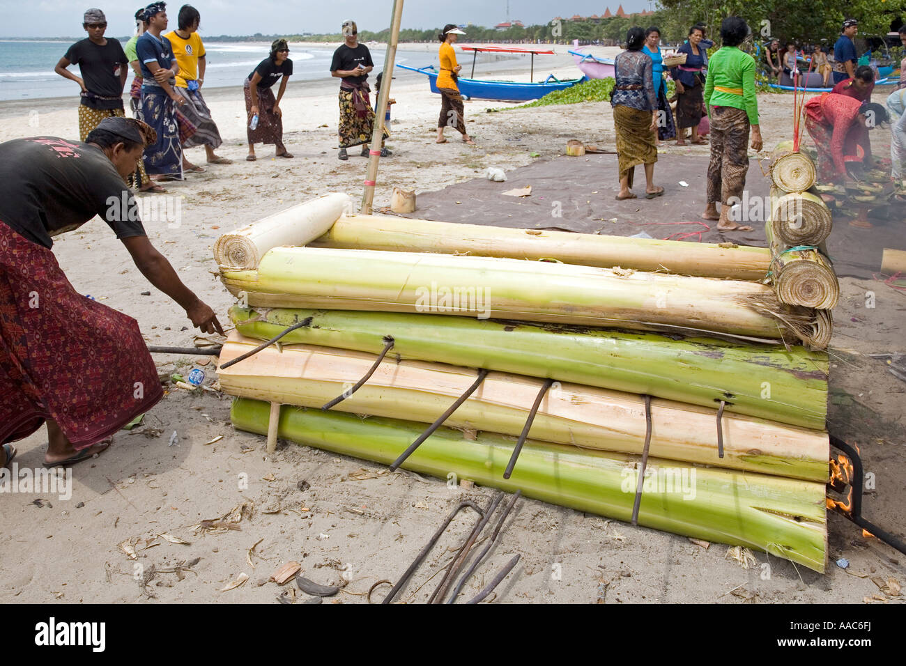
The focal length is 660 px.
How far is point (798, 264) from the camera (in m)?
2.596
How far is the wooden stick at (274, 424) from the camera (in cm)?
353.7
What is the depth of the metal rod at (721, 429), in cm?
266.8
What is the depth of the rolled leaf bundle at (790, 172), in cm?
321.9
